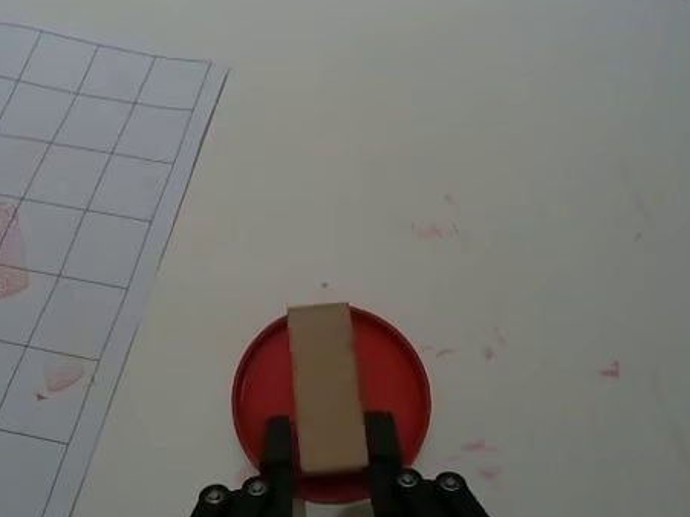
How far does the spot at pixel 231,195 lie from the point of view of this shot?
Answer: Its depth is about 22.2 centimetres.
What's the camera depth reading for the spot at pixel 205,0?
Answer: The depth is 25.8 centimetres.
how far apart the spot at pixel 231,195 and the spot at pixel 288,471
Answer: I'd say 10.9 centimetres.
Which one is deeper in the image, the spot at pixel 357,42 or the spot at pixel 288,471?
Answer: Looks like the spot at pixel 357,42.
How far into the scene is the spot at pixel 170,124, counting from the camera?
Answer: It's about 23.2 centimetres away.
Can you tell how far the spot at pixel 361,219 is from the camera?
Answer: About 22.3 centimetres from the camera.
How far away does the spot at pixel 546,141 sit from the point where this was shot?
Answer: It's roughly 24.3 centimetres from the lens.
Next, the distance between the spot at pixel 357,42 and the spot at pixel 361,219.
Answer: I get 8.3 centimetres.
